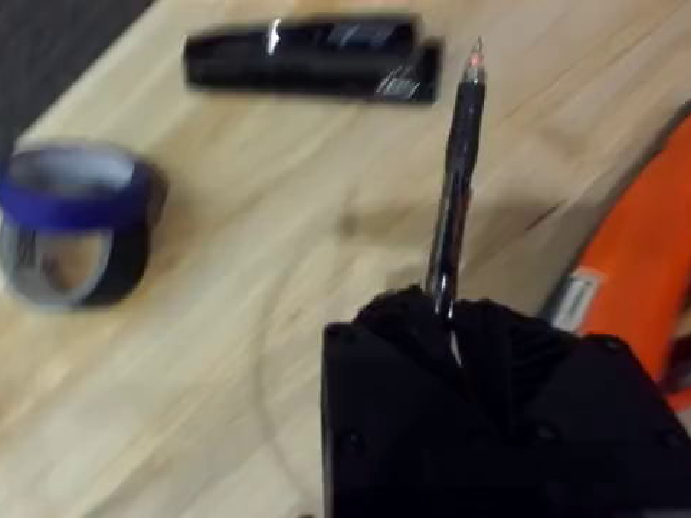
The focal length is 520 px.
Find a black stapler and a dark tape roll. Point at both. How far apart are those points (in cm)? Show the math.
Black stapler: at (343, 56), depth ≈ 31.5 cm
Dark tape roll: at (26, 264), depth ≈ 39.0 cm
Offset across the image ≈ 26.3 cm
Depth offset = 39.0 - 31.5 = 7.5 cm
Straight-line distance = sqrt(offset across the image^2 + depth offset^2) = sqrt(26.3^2 + 7.5^2) = 27.3 cm
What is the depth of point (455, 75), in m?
0.356
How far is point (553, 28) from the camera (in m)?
0.342
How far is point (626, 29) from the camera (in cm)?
33.1
